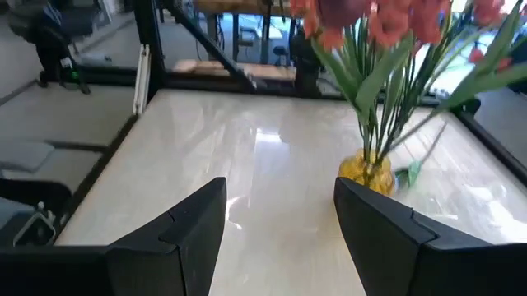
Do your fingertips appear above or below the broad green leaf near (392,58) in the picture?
below
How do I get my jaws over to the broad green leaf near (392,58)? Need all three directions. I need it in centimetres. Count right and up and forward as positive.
(9.5, 4.6, 13.3)
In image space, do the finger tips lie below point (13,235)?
no
